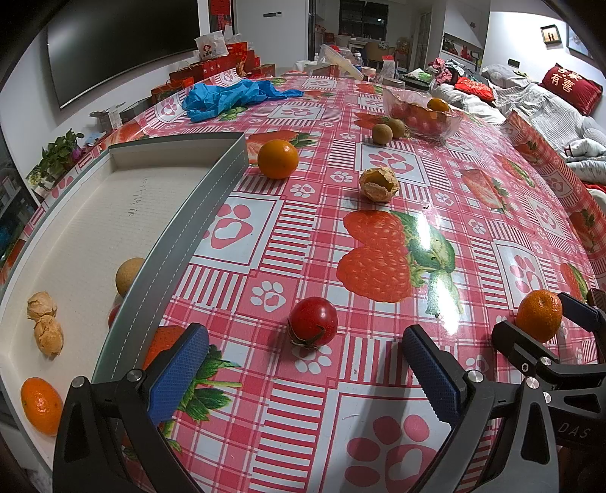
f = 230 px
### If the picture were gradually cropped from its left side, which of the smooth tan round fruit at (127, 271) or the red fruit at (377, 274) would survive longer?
the red fruit

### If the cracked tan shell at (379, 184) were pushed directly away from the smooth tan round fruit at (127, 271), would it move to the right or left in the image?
right

